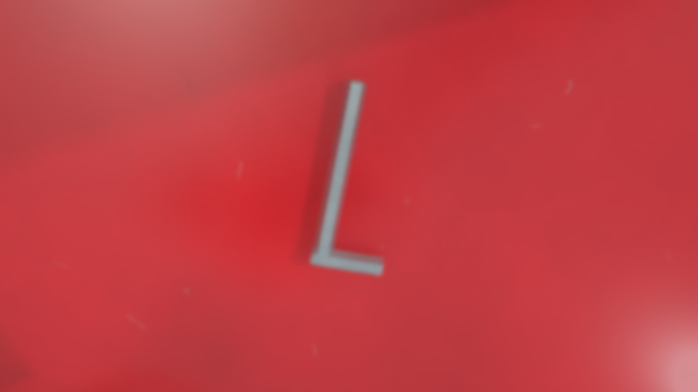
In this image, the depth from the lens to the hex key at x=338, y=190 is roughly 0.209 meters.
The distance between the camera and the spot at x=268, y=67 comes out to 0.203 meters.
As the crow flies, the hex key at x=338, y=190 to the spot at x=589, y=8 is 0.090 meters.
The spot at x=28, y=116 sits 0.200 meters from the camera.
